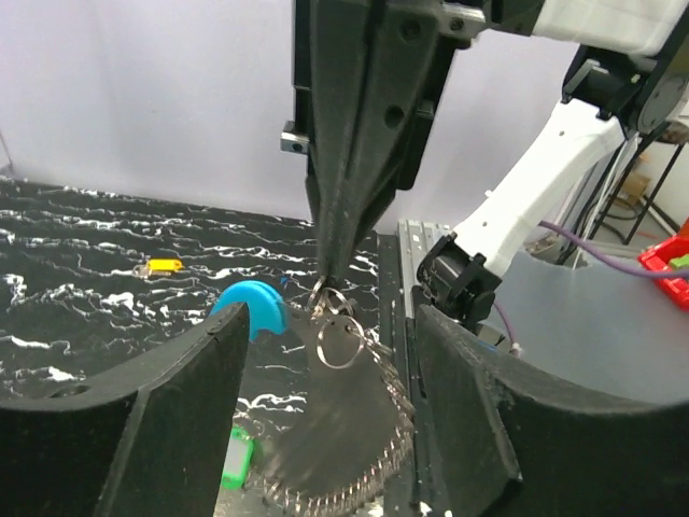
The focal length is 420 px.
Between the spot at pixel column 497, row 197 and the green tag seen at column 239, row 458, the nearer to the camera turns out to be the green tag seen at column 239, row 458.
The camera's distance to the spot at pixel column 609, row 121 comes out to 41.0cm.
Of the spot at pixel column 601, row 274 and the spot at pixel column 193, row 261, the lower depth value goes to the spot at pixel column 193, row 261.
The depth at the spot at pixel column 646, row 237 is 251.2cm.
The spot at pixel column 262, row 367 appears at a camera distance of 49.9cm.
